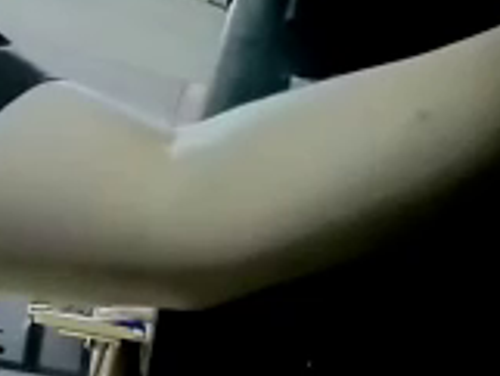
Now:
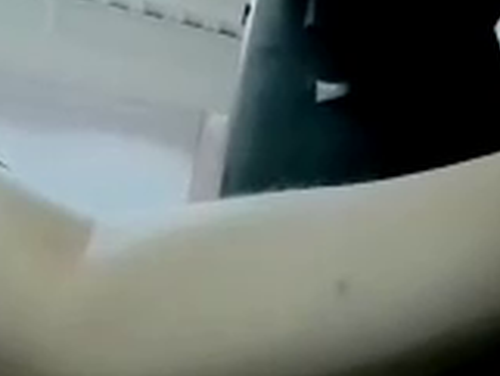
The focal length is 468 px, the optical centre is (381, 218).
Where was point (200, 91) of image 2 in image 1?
[183, 61]
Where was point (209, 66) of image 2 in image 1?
[194, 36]
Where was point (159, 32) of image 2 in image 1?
out of view
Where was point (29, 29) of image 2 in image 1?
out of view
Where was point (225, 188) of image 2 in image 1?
moved
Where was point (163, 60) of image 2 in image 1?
[148, 26]
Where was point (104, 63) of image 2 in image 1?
[88, 24]
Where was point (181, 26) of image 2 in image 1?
out of view
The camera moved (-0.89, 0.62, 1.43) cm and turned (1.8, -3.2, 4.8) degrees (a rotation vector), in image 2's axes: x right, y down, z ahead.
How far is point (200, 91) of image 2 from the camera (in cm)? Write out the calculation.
Match in image 1: (183, 61)
Lens distortion: too large to triangulate
Depth by eye: about 298.9 cm
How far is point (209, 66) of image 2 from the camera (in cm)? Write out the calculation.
Match in image 1: (194, 36)
Lens distortion: too large to triangulate
Depth by eye: about 298.6 cm
